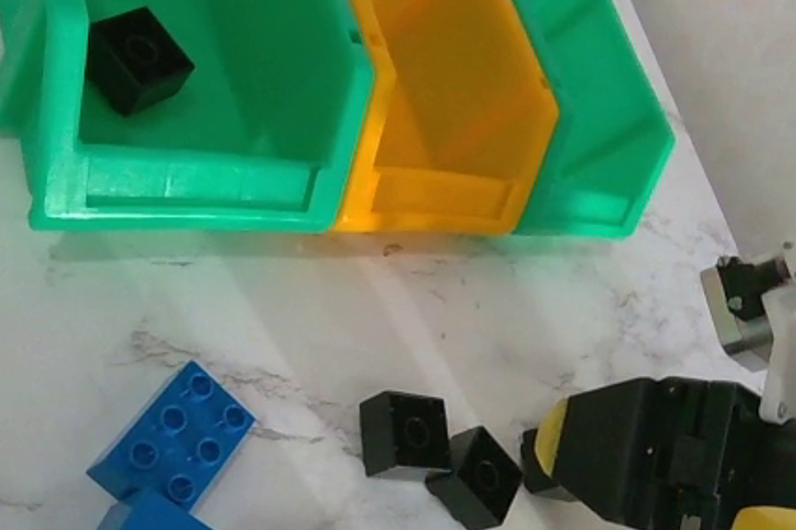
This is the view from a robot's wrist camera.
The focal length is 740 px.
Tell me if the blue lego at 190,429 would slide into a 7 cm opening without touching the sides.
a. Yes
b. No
a. Yes
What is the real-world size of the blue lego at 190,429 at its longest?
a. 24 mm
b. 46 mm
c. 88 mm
b. 46 mm
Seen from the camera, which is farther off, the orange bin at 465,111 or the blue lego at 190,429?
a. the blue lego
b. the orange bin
b. the orange bin
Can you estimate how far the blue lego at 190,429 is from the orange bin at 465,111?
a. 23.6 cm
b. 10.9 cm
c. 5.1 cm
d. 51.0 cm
a. 23.6 cm
